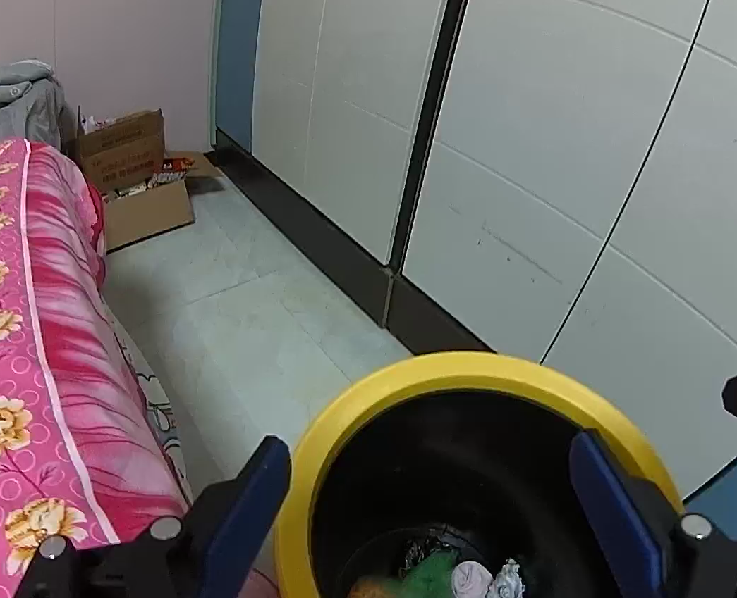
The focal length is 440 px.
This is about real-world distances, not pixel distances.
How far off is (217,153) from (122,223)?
1.930ft

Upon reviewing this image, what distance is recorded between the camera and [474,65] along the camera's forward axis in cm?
61.4

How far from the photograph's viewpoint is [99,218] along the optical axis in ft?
1.942

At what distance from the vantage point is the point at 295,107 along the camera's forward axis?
106.5 centimetres

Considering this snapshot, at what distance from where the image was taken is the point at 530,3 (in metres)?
0.493

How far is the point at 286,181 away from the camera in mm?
1237

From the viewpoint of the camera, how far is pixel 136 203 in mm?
1219

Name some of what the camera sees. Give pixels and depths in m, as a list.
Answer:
- open cardboard box (135, 174): 1.234 m
- tiled floor (247, 313): 1.091 m

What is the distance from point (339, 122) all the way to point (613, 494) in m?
0.977

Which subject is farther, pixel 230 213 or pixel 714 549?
pixel 230 213

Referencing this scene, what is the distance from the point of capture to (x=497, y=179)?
2.176 feet

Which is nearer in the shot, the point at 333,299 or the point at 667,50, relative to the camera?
the point at 667,50

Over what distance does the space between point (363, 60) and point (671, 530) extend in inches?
36.32

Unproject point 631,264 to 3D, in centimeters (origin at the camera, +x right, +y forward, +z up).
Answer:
(36.1, 52.0, 5.3)

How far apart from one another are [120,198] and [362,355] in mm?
934

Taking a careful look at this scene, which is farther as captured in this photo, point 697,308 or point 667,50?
point 697,308

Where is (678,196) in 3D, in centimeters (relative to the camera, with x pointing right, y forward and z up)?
(38.4, 43.4, 13.8)

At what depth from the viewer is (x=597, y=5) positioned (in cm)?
41.9
